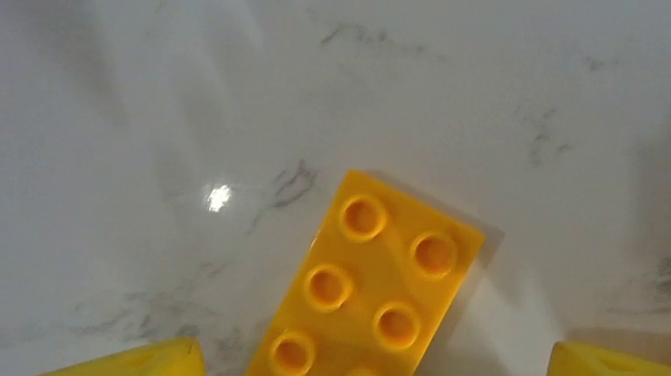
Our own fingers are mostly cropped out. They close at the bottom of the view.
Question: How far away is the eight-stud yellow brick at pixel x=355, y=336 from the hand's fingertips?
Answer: Something like 0.7 cm.

